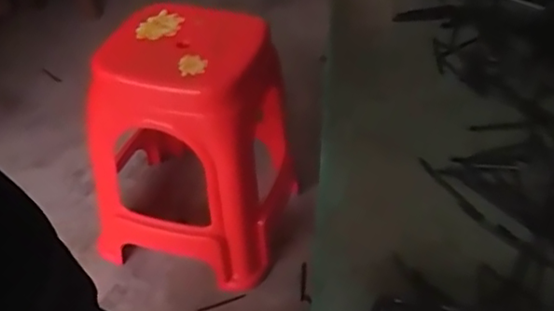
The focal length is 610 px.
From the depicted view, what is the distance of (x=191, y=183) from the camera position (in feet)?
5.33

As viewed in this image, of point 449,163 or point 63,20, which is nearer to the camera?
point 449,163

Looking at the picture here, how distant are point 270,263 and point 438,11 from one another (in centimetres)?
67.4

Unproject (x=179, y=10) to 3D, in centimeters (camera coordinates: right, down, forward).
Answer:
(-20.5, -30.5, 128.6)

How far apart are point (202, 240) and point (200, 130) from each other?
248mm

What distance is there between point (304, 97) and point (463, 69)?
110.8 cm

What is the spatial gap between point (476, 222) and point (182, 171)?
3.607 feet

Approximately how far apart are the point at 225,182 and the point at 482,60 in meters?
0.55

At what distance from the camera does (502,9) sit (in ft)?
3.13

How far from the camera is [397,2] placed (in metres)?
1.04

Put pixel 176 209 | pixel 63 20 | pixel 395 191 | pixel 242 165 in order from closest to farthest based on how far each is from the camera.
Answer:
pixel 395 191
pixel 242 165
pixel 176 209
pixel 63 20

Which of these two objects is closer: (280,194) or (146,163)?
(280,194)

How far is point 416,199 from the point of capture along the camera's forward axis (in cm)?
67.6

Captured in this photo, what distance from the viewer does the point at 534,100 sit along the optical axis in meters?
0.80

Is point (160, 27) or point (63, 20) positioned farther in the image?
point (63, 20)

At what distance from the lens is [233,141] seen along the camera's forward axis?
115.9 centimetres

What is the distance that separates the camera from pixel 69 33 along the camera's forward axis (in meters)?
2.22

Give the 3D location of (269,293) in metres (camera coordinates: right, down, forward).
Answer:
(-0.017, 0.294, 1.292)

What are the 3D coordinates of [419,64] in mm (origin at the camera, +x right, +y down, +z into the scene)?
(213, -136, 903)

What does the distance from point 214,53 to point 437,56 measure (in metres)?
0.48

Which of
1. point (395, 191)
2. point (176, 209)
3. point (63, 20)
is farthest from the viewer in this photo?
point (63, 20)

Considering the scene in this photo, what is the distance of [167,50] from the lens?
3.841 feet

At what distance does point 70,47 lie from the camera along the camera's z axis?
223.6cm
